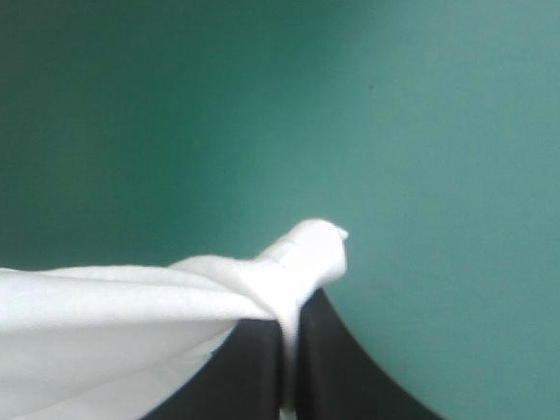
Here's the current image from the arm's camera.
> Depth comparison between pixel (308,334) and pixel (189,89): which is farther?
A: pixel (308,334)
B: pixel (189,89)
B: pixel (189,89)
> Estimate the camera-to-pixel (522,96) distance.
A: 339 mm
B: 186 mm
A: 339 mm
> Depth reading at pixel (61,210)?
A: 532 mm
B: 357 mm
B: 357 mm
